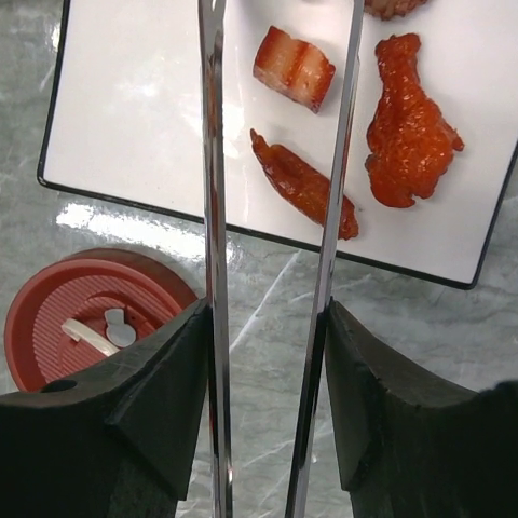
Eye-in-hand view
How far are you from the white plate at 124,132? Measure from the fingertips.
0.116 metres
